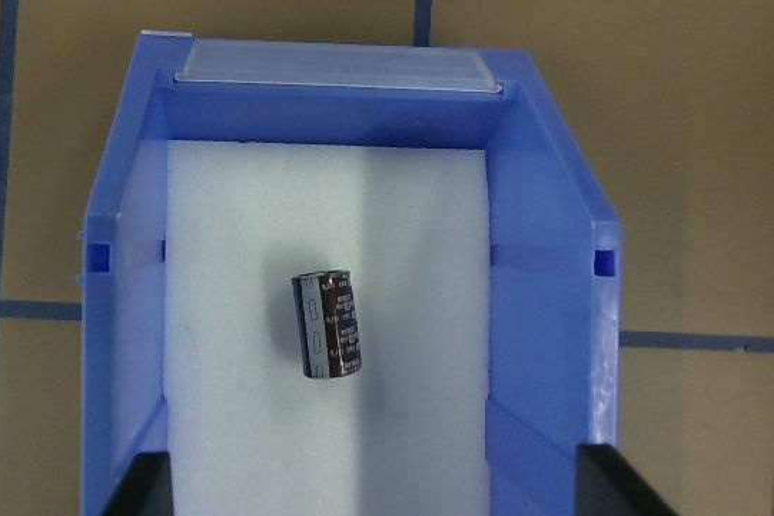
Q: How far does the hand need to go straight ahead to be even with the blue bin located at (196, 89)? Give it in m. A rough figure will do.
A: The remaining forward travel before the fingers are even with the blue bin located at (196, 89) is 0.17 m.
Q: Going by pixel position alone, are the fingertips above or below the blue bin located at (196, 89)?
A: In the photo, the fingertips are below the blue bin located at (196, 89).
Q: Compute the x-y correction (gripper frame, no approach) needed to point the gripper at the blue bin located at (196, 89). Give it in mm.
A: To center the blue bin located at (196, 89) on the tool axis, the gripper moves 72 mm to the left and 105 mm up.
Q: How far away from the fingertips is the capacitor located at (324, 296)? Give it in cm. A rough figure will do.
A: The straight-line distance between the gripper tips and the capacitor located at (324, 296) is 17 cm.
